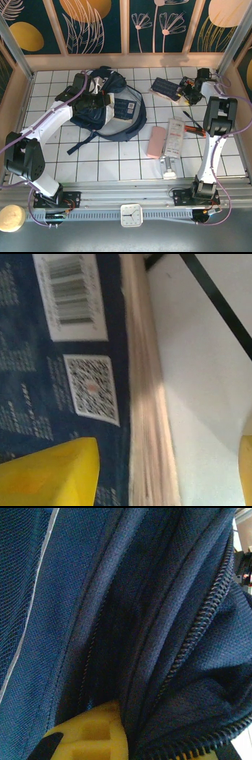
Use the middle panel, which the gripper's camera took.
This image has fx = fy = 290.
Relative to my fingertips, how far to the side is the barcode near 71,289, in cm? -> Left by 4 centimetres.
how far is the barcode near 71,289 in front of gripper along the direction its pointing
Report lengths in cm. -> Approximately 3 centimetres.
